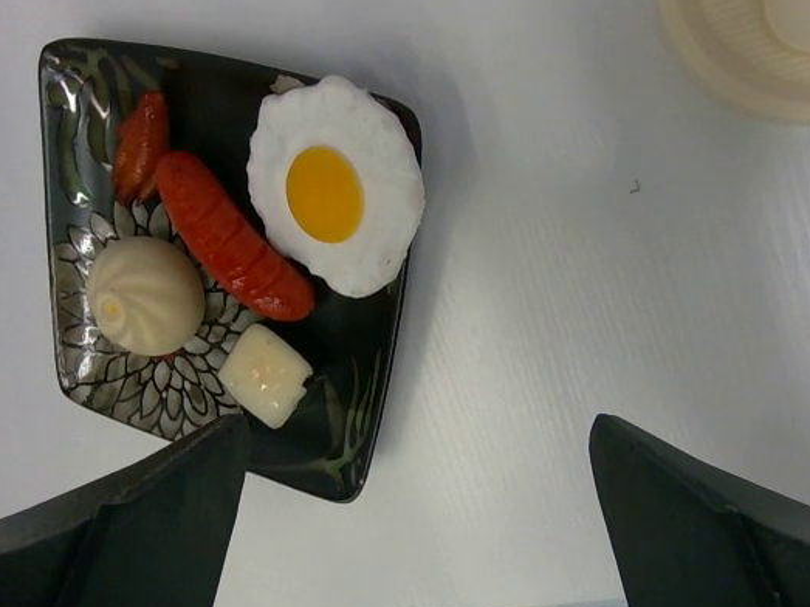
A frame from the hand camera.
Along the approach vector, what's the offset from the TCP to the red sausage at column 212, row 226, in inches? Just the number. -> 5.2
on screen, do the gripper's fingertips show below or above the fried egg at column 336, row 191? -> below
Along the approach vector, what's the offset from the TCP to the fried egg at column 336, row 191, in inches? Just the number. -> 5.0
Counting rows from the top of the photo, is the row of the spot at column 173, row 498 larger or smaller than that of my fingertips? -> larger
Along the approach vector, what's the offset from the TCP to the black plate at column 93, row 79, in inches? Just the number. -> 7.4
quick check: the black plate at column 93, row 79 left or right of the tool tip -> left
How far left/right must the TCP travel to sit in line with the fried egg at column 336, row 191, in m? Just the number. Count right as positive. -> -0.033
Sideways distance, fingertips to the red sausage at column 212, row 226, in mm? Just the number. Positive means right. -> -90
